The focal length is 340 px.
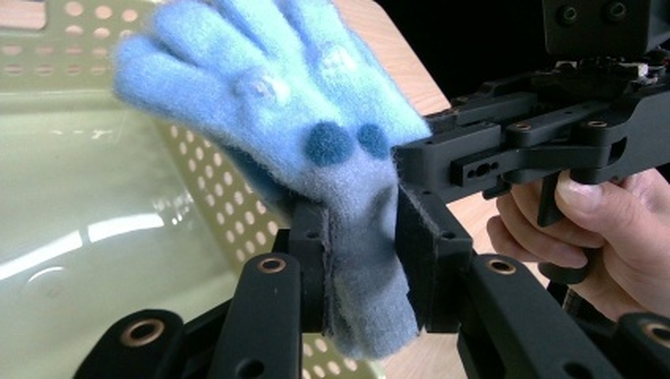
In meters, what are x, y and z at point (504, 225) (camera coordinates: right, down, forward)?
(0.103, 0.022, 0.204)

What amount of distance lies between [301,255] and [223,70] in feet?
0.17

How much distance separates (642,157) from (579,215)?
3.1 cm

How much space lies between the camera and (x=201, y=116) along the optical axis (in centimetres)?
8.8

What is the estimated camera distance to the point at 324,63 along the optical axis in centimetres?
12.1

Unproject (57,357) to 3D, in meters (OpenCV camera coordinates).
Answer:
(-0.144, 0.089, 0.178)

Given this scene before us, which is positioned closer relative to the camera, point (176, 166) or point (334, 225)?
point (334, 225)

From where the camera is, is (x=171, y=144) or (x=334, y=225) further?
(x=171, y=144)

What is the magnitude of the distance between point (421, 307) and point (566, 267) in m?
0.15

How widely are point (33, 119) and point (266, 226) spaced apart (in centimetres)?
16.9

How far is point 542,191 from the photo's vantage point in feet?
0.51

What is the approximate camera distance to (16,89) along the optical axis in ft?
0.72

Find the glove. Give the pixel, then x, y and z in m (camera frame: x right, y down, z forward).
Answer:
(277, 87), at (-0.015, -0.028, 0.093)

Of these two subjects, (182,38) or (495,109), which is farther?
(495,109)

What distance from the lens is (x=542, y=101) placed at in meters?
0.16

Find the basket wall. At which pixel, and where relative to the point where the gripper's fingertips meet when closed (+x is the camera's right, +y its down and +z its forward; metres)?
[81,196], offset (-0.173, -0.002, 0.105)

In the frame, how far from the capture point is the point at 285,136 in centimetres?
9.1

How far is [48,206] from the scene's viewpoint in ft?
0.67

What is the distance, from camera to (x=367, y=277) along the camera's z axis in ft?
0.32
